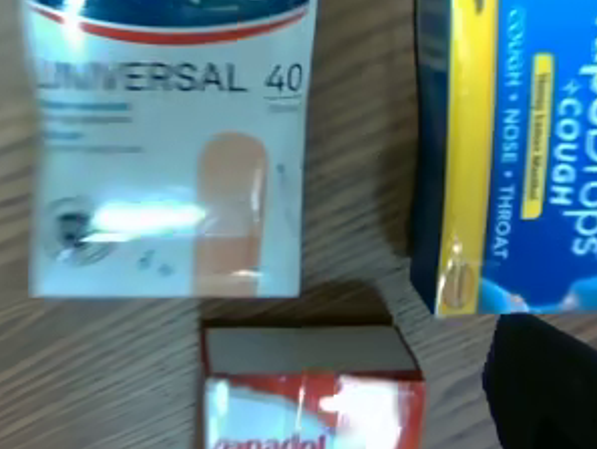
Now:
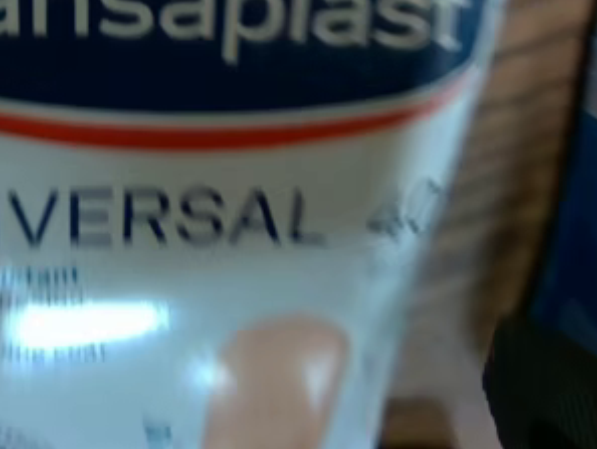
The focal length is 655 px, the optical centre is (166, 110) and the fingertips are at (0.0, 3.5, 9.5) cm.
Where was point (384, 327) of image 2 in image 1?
[288, 149]
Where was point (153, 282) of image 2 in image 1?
[165, 111]
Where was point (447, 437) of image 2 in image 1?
[384, 314]
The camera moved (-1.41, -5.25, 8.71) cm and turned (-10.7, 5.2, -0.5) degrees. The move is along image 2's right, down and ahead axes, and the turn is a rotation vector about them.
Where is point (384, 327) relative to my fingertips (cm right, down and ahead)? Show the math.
Same point in image 1: (288, 149)
Lens distortion: small
Corrected for the turn = (288, 149) rotated by (10.7, -5.2, 0.5) degrees = (228, 27)
Parallax in y = 27 - 327 = -300 px
Pixels from centre = 27 - 110 = -83 px
Depth = (focal length * move down - pixels from centre * move ahead) / parallax = (655 * (-5.25) - (-83) * 8.71) / (-300) = (-3438.75 - (-722.93)) / (-300) = -2715.82 / (-300) = 9.1 cm
Right of the camera = (x - centre x) * depth / focal length = (384 - 166) * 9.1 / 655 = 3.0 cm
Down from the camera = (y - centre y) * depth / focal length = (327 - 110) * 9.1 / 655 = 3.0 cm
Offset = (right, down, depth) - fingertips = (3.0, 3.0, 9.1) - (0.0, 3.5, 9.5) = (3.0, -0.5, -0.4) cm
Is that point where the fingertips would close? maybe
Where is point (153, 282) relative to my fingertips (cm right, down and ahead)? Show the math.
Same point in image 1: (165, 111)
Lens distortion: small
Corrected for the turn = (165, 111) rotated by (10.7, -5.2, 0.5) degrees = (105, -13)
Parallax in y = -13 - 282 = -295 px
Pixels from centre = -13 - 110 = -123 px
Depth = (focal length * move down - pixels from centre * move ahead) / parallax = (655 * (-5.25) - (-123) * 8.71) / (-295) = (-3438.75 - (-1071.33)) / (-295) = -2367.42 / (-295) = 8.0 cm
Right of the camera = (x - centre x) * depth / focal length = (153 - 166) * 8.0 / 655 = -0.2 cm
Down from the camera = (y - centre y) * depth / focal length = (282 - 110) * 8.0 / 655 = 2.1 cm
Offset = (right, down, depth) - fingertips = (-0.2, 2.1, 8.0) - (0.0, 3.5, 9.5) = (-0.2, -1.4, -1.5) cm
Is that point where the fingertips would close? no
